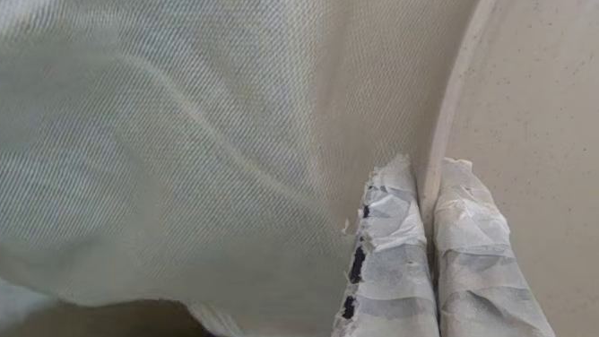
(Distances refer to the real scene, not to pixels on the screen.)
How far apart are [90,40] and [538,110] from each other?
0.361 ft

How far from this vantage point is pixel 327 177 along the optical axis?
138 millimetres

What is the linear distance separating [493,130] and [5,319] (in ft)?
2.07

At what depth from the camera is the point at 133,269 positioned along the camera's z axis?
6.45 inches

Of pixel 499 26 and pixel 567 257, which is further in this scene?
pixel 567 257

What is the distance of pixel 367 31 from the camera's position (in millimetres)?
131

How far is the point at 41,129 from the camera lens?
0.468 feet

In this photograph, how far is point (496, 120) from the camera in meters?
0.15

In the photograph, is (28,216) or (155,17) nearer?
(155,17)

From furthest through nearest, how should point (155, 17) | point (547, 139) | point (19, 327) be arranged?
1. point (19, 327)
2. point (547, 139)
3. point (155, 17)

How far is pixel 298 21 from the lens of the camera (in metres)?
0.13

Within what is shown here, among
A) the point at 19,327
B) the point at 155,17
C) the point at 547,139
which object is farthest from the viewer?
the point at 19,327

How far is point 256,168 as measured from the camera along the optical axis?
135 millimetres

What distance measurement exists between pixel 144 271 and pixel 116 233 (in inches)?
0.49

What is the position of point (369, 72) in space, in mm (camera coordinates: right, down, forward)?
(16, -22, 134)

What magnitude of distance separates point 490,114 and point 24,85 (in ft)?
0.35

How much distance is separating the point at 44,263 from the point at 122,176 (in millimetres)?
44

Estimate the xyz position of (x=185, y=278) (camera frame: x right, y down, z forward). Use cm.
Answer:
(-2.9, 2.9, 15.5)

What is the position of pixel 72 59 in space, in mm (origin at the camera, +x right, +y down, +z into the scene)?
(-47, -23, 132)

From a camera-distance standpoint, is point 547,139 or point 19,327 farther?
point 19,327

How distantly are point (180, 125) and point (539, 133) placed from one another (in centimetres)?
9.3

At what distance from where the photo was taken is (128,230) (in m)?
0.16

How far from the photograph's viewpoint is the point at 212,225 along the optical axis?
0.14m
